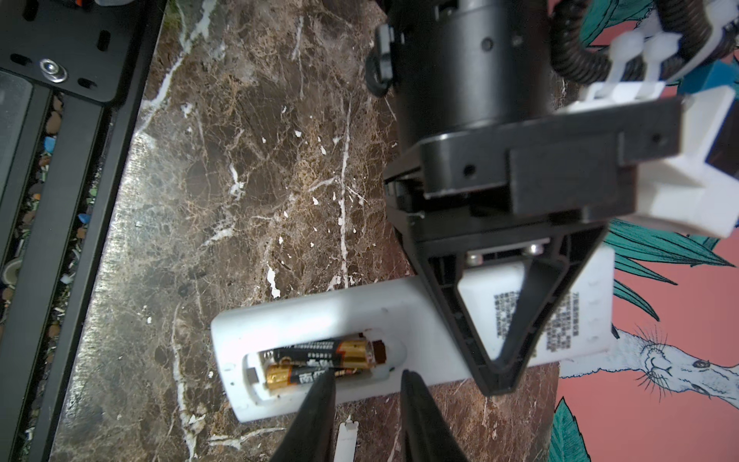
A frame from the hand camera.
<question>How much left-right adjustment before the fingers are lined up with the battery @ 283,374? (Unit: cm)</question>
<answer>3.5 left</answer>
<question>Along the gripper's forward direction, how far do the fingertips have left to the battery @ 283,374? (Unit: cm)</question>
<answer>1.5</answer>
